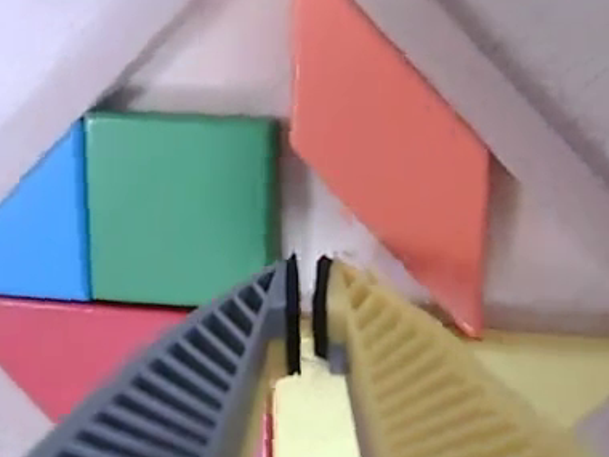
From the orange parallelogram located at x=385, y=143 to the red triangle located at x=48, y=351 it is 0.078m.
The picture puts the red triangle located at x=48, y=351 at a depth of 0.148m.
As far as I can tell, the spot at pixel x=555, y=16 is 0.125m from the camera.
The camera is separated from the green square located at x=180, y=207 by 0.137m.
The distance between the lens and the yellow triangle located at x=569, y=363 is 0.132m.
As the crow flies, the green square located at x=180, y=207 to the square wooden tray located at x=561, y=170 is 0.070m.
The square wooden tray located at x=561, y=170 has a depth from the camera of 0.130m.
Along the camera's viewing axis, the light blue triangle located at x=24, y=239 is 0.144m out.
